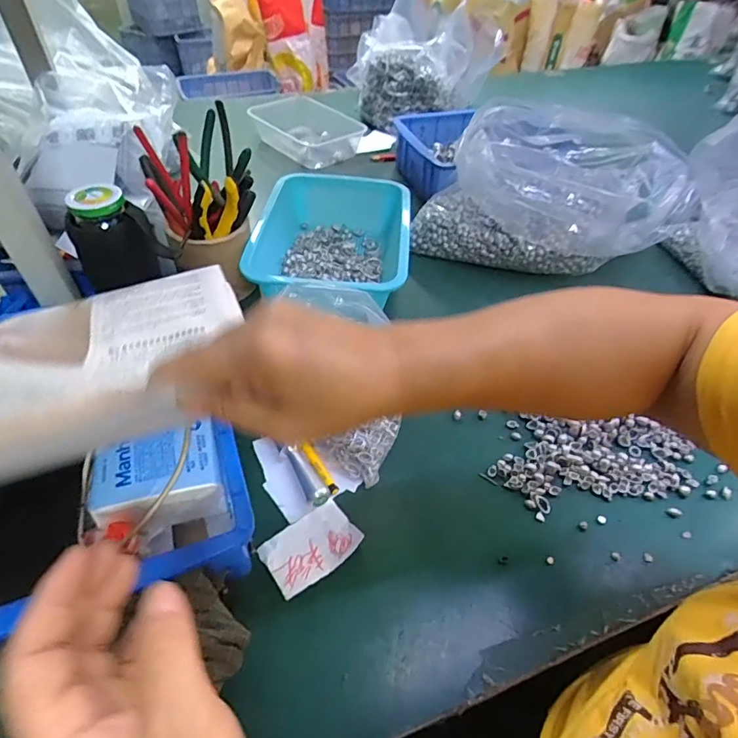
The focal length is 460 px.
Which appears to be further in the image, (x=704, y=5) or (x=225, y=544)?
(x=704, y=5)

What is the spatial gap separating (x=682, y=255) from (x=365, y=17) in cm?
207.8

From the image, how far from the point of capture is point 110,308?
397mm

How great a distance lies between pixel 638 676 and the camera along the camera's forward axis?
0.274 m

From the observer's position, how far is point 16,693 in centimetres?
16.0

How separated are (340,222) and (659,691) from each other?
2.089ft

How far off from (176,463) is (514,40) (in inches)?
74.04

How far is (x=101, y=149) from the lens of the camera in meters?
0.538

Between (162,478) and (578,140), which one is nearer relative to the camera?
(162,478)

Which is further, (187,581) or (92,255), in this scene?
(92,255)

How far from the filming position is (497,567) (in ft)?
1.242

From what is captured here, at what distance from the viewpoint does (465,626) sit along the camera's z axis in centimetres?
34.8

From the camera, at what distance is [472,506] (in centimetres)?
41.6

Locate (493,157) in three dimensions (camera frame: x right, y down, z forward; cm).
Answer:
(14.7, -25.0, 54.5)

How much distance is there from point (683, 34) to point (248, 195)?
6.137 ft

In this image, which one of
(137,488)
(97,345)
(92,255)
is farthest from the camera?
(92,255)

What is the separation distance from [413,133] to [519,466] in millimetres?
613

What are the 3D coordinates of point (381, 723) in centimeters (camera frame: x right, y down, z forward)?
(0.9, 23.9, 31.0)

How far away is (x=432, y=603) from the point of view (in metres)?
0.359

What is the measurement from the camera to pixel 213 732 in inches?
6.47

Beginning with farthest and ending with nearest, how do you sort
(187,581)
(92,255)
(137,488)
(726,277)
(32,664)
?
(726,277), (92,255), (137,488), (187,581), (32,664)

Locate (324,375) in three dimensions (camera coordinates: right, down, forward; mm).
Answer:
(-21, 3, 221)

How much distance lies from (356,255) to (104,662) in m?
0.545
